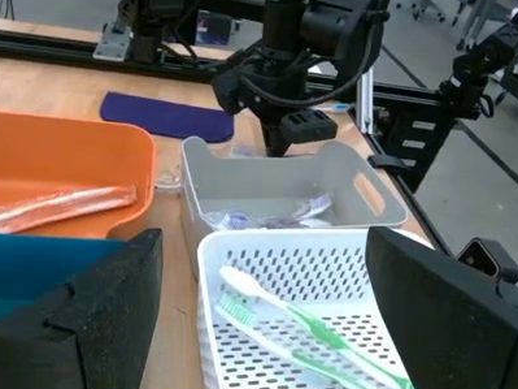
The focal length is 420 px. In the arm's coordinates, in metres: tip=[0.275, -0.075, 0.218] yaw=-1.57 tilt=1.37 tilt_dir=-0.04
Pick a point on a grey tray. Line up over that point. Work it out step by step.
Grey tray: at (279, 191)
Where the gripper would land: below the picture
Error right in the picture ≈ 0.090 m
Error up in the picture ≈ 0.314 m
Picture right, in the arm's axes = (cos(yaw), sin(yaw)) = (cos(-1.57), sin(-1.57)) = (0.001, -1.000)
Picture up, in the arm's axes = (-sin(yaw), cos(yaw)) = (1.000, 0.001)
Move = error right * picture right + error up * picture up = 0.090 * (0.001, -1.000) + 0.314 * (1.000, 0.001) = (0.314, -0.090) m
Goal = tip + move = (0.275, -0.075) + (0.314, -0.090) = (0.589, -0.165) m
Distance to move = sqrt(0.314^2 + (-0.090)^2) = 0.327 m
Lined up before the move (within 0.02 m)? 0.327 >= 0.02, so no
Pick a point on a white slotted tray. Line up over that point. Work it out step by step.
White slotted tray: at (314, 321)
Where the gripper would land: below the picture
Error right in the picture ≈ 0.087 m
Error up in the picture ≈ 0.115 m
Picture right, in the arm's axes = (cos(yaw), sin(yaw)) = (cos(-1.57), sin(-1.57)) = (0.001, -1.000)
Picture up, in the arm's axes = (-sin(yaw), cos(yaw)) = (1.000, 0.001)
Move = error right * picture right + error up * picture up = 0.087 * (0.001, -1.000) + 0.115 * (1.000, 0.001) = (0.115, -0.087) m
Goal = tip + move = (0.275, -0.075) + (0.115, -0.087) = (0.390, -0.162) m
Distance to move = sqrt(0.115^2 + (-0.087)^2) = 0.144 m
Lined up before the move (within 0.02 m)? 0.144 >= 0.02, so no
